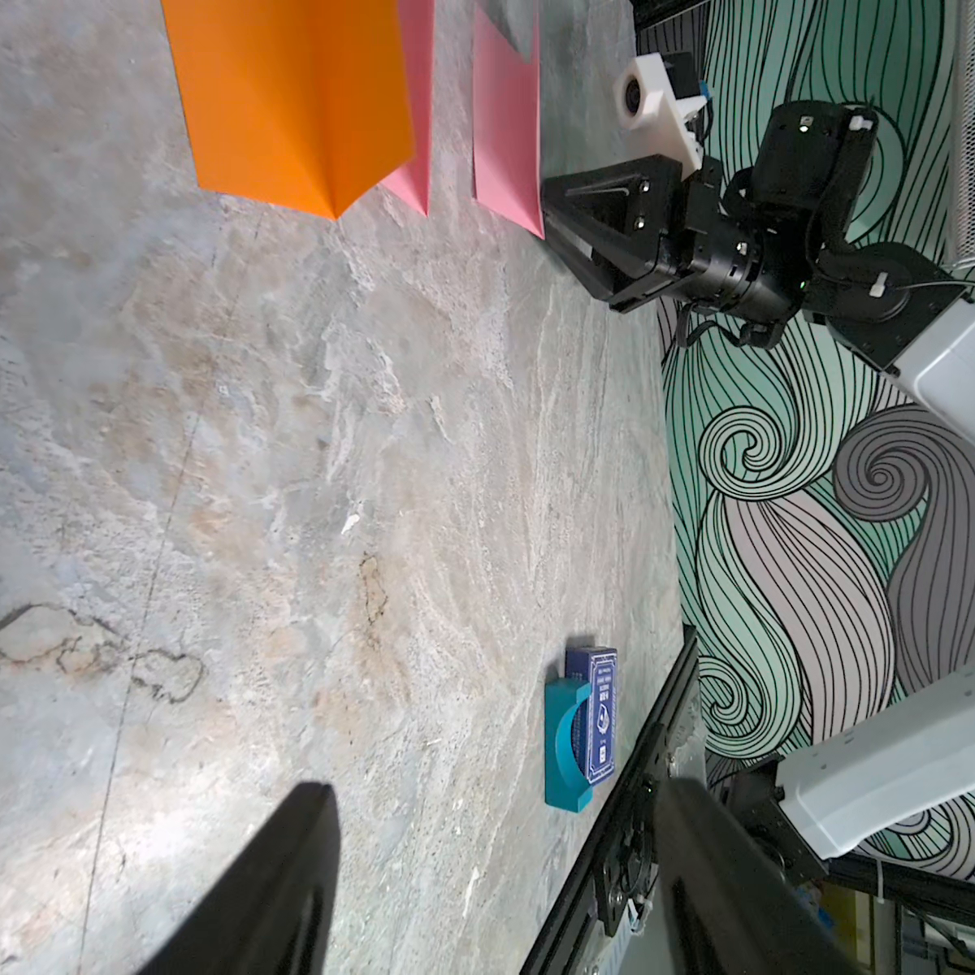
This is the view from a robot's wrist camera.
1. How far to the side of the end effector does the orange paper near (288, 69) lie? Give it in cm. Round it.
left: 8
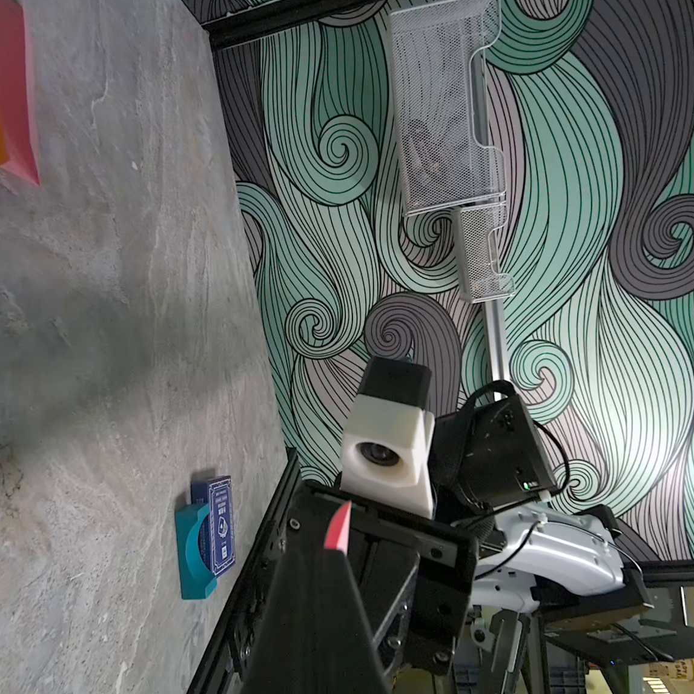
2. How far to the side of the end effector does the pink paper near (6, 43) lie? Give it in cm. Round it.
left: 20
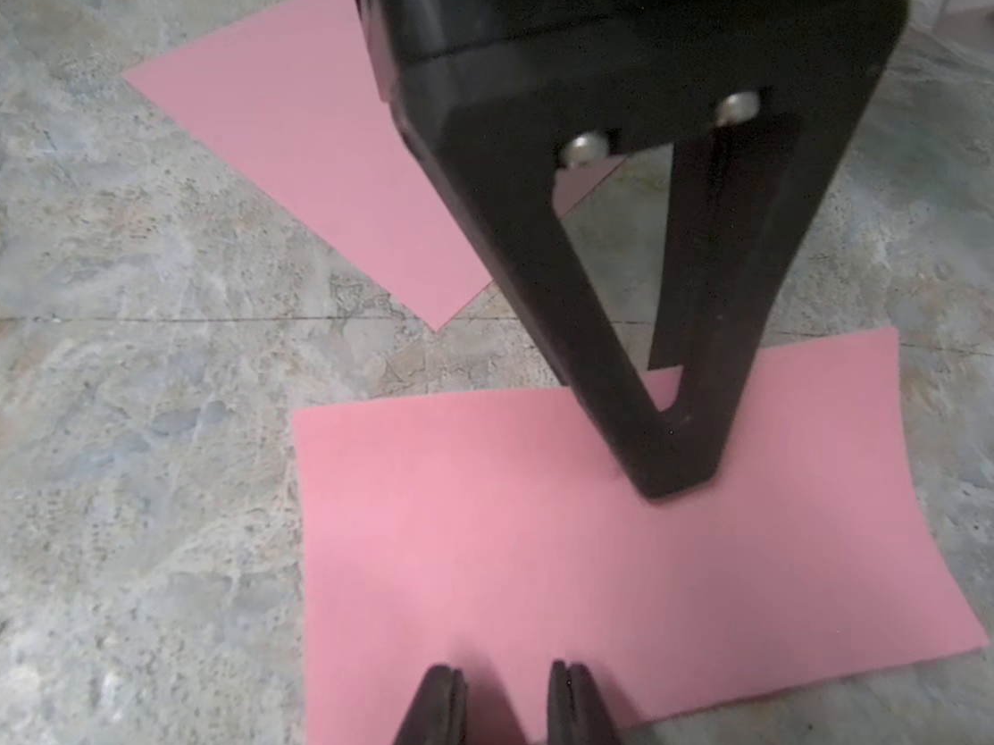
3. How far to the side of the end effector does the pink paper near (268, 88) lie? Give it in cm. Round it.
left: 7
